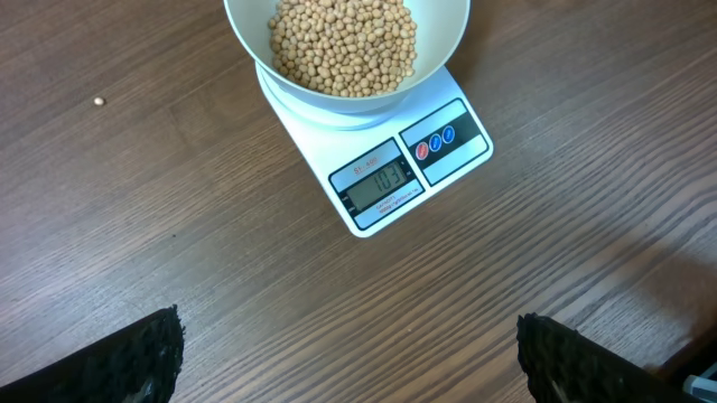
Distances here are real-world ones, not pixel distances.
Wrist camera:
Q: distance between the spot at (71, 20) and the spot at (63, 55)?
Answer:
approximately 34 mm
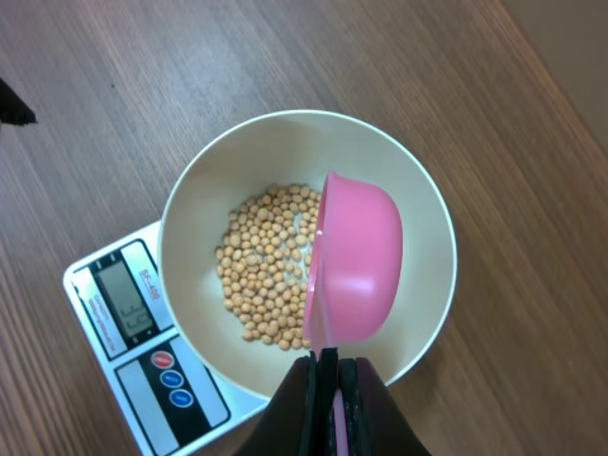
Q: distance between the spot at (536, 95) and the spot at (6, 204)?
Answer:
approximately 473 mm
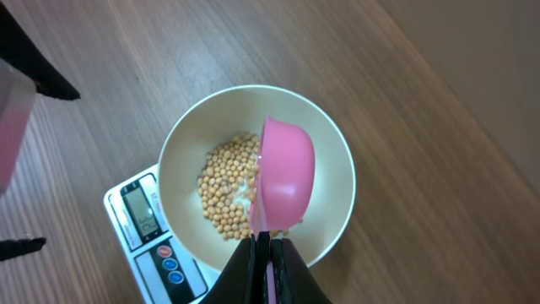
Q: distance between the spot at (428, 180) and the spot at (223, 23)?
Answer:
approximately 357 mm
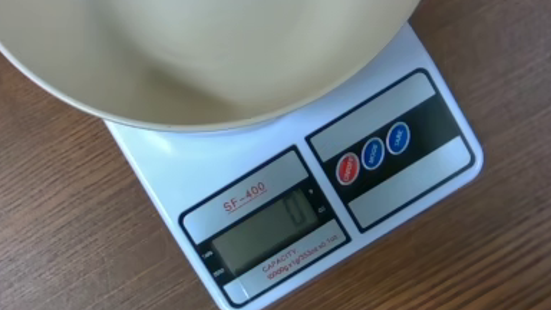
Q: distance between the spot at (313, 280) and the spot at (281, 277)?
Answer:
approximately 26 mm
